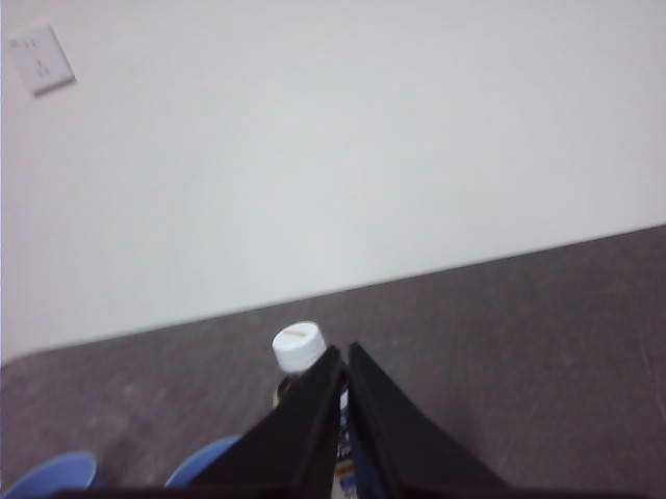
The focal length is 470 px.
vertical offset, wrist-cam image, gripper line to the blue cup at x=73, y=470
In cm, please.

25.1 centimetres down

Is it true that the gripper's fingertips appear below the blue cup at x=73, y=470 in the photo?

no

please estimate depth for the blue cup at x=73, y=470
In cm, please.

~40.2 centimetres

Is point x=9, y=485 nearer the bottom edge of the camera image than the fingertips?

yes

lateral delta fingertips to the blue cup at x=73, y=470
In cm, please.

23.0 centimetres left

